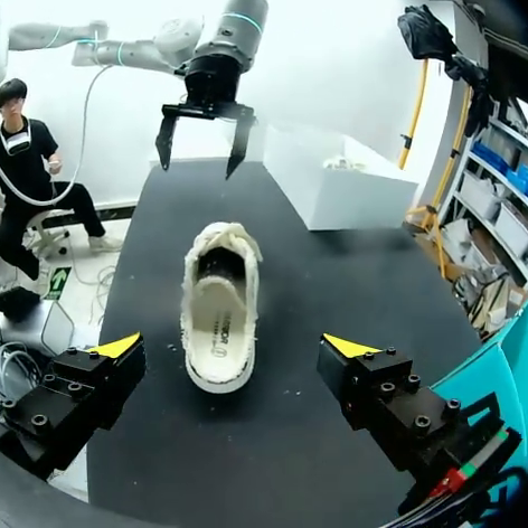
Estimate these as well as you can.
A grasp on the shoe at (x=219, y=305) requires a jaw opening of about 3.2 in.
